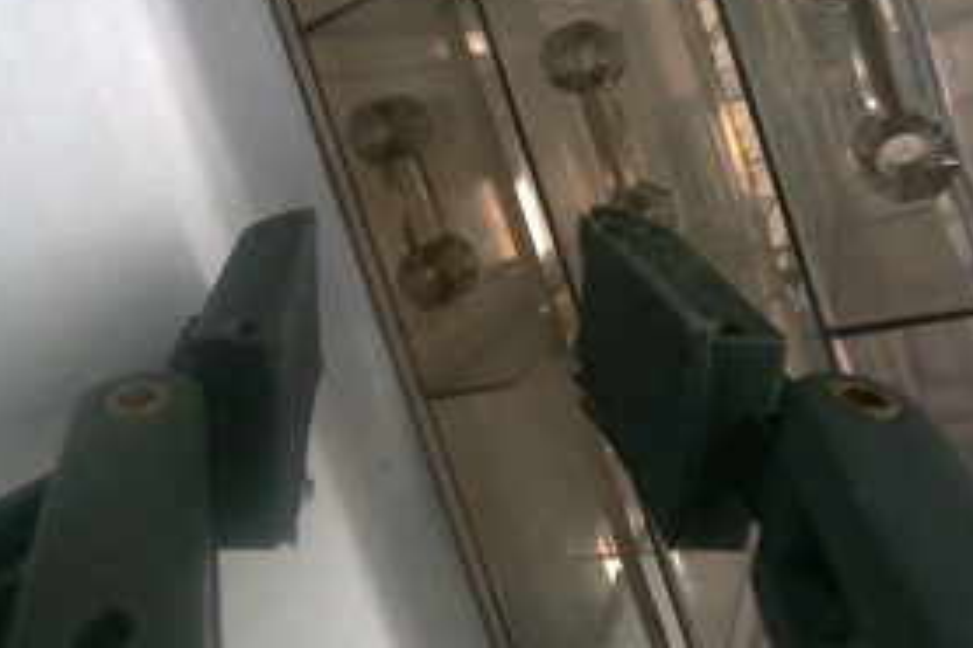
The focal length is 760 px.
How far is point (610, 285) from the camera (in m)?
0.087
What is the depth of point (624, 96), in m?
0.111
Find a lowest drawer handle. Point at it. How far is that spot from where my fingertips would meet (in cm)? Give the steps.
Where the fingertips would meet: pixel (444, 270), depth ≈ 11.2 cm
Lowest drawer handle: pixel (439, 267), depth ≈ 13.3 cm
Forward = object depth − fingertip depth = 13.3 − 11.2 = 2.1 cm
Right of the fingertips ≈ 0.1 cm
Down from the fingertips ≈ 0.1 cm
Total distance = √(forward² + right² + down²) = √(2.1² + 0.1² + 0.1²) = 2.1 cm
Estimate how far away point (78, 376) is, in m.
0.092
